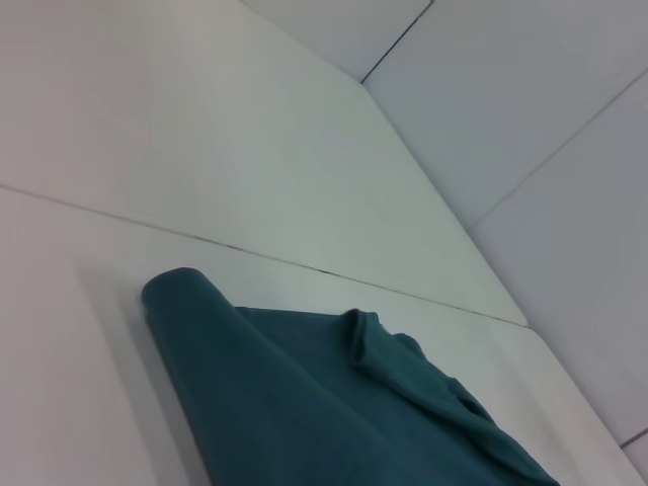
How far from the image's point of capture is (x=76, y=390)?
288 millimetres

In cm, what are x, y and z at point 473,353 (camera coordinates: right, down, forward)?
(16.6, 11.3, 65.9)

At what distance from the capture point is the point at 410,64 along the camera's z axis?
1.106 meters

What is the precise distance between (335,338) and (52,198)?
21.5 cm

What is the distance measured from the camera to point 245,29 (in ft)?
2.865

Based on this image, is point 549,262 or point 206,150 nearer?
point 206,150

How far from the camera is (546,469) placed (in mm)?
588

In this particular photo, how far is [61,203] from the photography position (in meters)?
0.369

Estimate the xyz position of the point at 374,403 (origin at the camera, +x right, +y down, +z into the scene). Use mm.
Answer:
(40, 109, 433)

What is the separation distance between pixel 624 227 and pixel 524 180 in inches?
6.34

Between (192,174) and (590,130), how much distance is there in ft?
2.072

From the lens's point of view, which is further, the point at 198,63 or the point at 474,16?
the point at 474,16

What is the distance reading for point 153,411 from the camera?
31.1cm

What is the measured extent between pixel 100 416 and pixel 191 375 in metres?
0.051

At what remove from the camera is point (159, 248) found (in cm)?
40.4

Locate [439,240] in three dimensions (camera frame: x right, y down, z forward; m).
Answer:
(0.169, -0.010, 0.850)

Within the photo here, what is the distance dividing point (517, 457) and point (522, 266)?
1.605 ft

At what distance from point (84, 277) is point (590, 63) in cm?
81.0

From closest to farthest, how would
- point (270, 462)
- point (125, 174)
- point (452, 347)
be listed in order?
1. point (270, 462)
2. point (125, 174)
3. point (452, 347)

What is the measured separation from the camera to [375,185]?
812 mm

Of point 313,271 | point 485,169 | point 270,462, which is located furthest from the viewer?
point 485,169

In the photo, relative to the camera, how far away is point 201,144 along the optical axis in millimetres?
547

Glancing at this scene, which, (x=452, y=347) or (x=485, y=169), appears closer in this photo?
(x=452, y=347)
